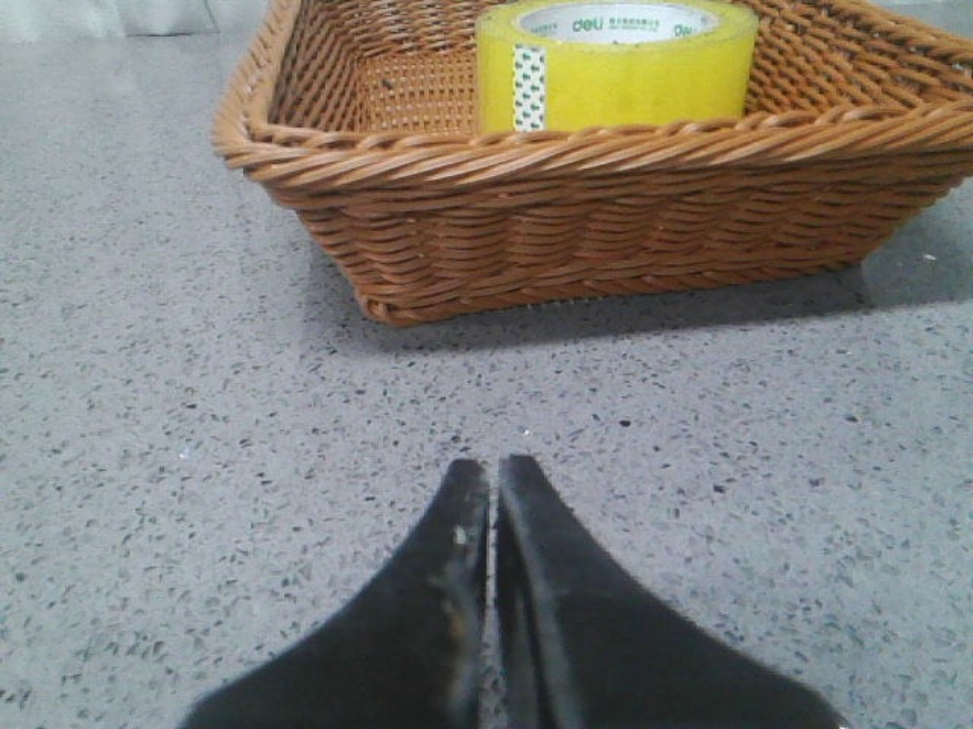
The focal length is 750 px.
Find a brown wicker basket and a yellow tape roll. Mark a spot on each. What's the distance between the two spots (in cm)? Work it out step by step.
Brown wicker basket: at (444, 220), depth ≈ 20.0 cm
Yellow tape roll: at (563, 64), depth ≈ 26.4 cm
Difference in the image plane ≈ 7.5 cm
Depth difference = 26.4 - 20.0 = 6.4 cm
Straight-line distance = √(difference in the image plane² + depth difference²) = √(7.5² + 6.4²) = 9.9 cm
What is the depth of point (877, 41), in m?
0.279
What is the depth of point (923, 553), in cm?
16.5
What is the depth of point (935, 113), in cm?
19.3
